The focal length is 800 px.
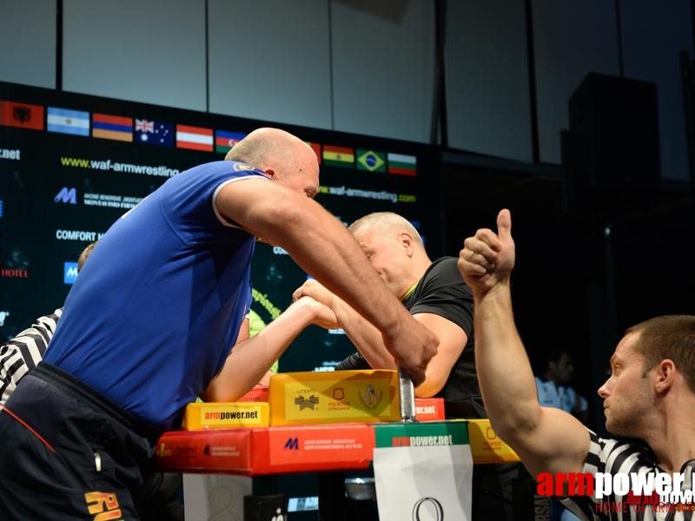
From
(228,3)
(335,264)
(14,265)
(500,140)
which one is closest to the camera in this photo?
(335,264)

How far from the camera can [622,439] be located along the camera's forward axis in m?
1.92

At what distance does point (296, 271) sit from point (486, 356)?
3.37 m

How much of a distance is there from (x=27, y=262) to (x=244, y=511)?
3.31 m

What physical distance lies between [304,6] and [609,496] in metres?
4.62

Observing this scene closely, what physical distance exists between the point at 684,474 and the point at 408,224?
4.45ft

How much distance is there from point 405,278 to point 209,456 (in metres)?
1.45

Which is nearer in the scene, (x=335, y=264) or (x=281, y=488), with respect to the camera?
(x=335, y=264)

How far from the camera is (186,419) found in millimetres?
1588

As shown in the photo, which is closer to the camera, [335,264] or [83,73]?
[335,264]

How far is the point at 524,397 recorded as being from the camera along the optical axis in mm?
1582

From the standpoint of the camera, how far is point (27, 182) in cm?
427

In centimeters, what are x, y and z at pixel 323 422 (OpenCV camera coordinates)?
(-4, 30, 150)

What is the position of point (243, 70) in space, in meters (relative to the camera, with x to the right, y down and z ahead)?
(-0.70, -1.28, 5.38)

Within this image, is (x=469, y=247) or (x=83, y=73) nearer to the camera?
(x=469, y=247)

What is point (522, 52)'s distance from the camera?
6.61 metres

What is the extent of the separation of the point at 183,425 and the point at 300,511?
10.6 feet

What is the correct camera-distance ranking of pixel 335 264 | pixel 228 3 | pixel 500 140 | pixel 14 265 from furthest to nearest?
pixel 500 140, pixel 228 3, pixel 14 265, pixel 335 264

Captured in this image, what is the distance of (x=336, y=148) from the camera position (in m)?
5.18

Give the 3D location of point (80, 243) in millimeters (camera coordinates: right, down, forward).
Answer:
(-1452, -92, 4365)

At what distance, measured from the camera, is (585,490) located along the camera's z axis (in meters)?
1.74

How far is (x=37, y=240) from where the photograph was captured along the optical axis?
14.0 feet

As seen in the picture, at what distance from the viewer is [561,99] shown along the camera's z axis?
264 inches
